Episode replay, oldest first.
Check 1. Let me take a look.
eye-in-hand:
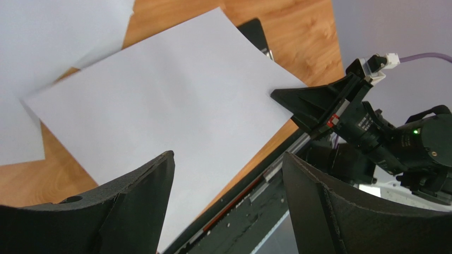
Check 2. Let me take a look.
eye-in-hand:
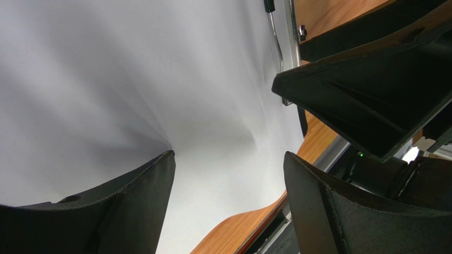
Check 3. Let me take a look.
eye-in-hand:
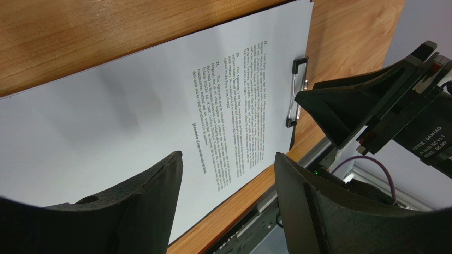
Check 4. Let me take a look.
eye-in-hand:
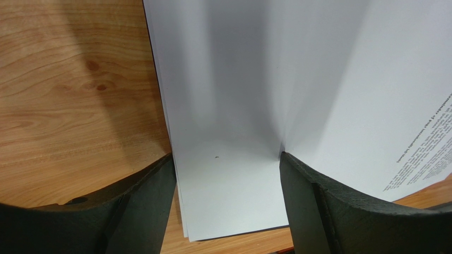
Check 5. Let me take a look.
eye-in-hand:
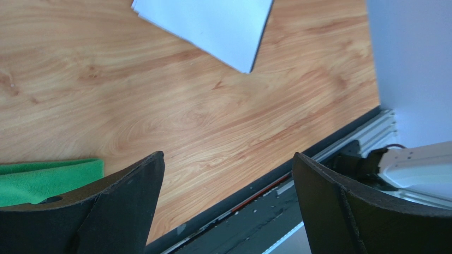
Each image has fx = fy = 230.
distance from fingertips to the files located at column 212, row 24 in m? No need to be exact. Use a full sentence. From the fingertips, the distance to the files located at column 212, row 24 comes to 0.32 metres.
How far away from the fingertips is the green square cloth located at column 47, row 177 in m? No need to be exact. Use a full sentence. Right now, the green square cloth located at column 47, row 177 is 0.26 metres from the gripper tips.
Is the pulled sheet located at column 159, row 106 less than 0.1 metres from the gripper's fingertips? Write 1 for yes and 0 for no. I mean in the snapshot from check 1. 0
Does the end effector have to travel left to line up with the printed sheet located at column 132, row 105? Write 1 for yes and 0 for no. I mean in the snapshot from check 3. 1
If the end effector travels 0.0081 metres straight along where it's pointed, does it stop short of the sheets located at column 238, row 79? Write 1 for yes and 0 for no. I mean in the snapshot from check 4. 1
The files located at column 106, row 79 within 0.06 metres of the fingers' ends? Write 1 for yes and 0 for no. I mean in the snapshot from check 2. 0
